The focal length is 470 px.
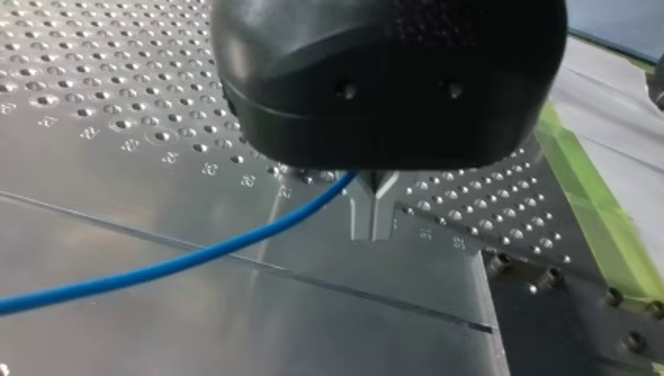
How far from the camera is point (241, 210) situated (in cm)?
22.9

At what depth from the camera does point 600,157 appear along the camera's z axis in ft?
1.393

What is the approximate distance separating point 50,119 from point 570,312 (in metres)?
0.277

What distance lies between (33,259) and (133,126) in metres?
0.098

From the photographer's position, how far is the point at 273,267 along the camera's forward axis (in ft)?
0.682

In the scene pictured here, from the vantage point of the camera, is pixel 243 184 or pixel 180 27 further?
pixel 180 27

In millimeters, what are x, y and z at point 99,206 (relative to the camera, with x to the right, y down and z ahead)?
(-101, 1, 203)

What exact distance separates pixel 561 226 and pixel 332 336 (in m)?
0.194

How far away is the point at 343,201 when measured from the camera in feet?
0.852

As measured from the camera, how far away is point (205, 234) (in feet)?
0.689

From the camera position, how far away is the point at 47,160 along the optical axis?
21.4cm

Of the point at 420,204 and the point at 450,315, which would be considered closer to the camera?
the point at 450,315

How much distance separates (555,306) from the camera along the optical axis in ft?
0.798

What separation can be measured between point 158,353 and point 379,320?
3.52 inches

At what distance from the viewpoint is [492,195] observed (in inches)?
12.33

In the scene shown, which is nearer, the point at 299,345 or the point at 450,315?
the point at 299,345

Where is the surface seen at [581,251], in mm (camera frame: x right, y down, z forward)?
(151, 30, 296)

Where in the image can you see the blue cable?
[196, 254]
